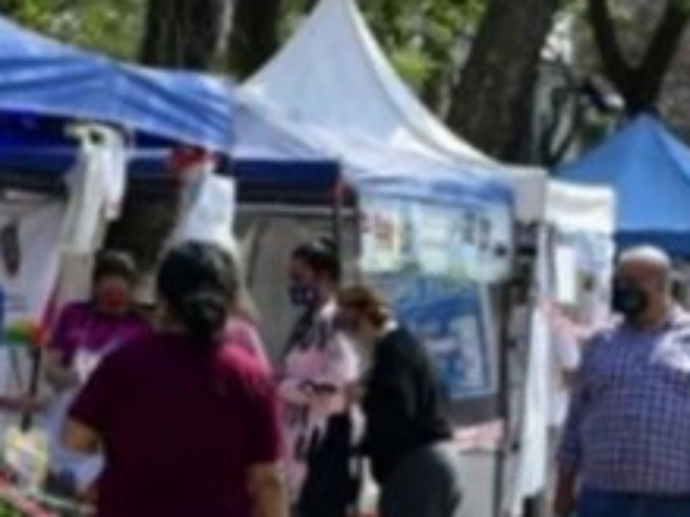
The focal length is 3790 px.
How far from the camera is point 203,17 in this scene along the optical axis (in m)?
22.6

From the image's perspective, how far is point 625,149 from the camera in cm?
3024

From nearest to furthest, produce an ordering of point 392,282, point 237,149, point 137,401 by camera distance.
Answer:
point 137,401 → point 237,149 → point 392,282

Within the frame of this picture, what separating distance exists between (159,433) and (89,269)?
8.14 meters

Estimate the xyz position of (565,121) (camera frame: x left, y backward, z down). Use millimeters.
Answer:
(-2646, -45628, -1645)

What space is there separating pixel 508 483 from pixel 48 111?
8453 millimetres

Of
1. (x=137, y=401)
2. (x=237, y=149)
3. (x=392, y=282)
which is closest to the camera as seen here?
(x=137, y=401)

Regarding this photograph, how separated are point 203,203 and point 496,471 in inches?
201

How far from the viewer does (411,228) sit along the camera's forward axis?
18.3m

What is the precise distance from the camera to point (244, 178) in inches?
700

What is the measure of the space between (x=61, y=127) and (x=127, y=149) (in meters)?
0.79

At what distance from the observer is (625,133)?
3057cm

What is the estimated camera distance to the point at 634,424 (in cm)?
1432

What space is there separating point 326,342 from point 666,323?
1875mm

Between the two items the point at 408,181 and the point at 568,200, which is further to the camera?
the point at 568,200

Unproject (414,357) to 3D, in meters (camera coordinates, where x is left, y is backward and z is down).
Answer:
(-0.27, -14.85, 0.39)

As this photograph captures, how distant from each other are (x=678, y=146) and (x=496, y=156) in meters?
4.09

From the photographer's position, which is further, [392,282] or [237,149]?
[392,282]

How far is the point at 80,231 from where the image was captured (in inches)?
582

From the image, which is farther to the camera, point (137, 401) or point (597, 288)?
point (597, 288)

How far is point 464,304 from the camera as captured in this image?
20.6m

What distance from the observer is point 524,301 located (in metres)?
21.0

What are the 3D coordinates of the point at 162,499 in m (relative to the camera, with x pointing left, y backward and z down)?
(0.49, -10.16, 0.65)
